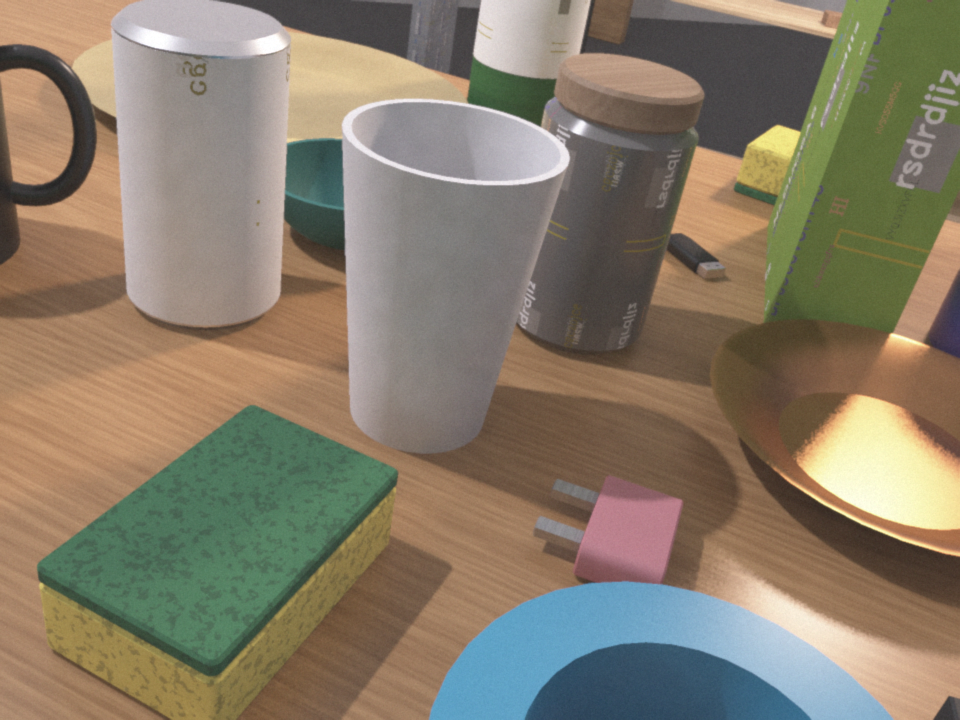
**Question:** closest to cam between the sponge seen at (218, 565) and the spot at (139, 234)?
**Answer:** The sponge seen at (218, 565)

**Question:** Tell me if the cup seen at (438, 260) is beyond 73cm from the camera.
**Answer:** No

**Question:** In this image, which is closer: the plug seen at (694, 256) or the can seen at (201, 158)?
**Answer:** The can

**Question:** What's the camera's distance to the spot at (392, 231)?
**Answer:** 29.5cm

